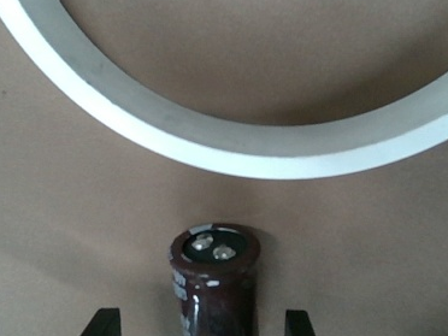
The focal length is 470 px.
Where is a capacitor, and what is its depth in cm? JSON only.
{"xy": [217, 318], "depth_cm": 14.4}
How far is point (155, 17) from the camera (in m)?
0.14
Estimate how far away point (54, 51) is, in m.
0.12
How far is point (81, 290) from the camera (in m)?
0.18
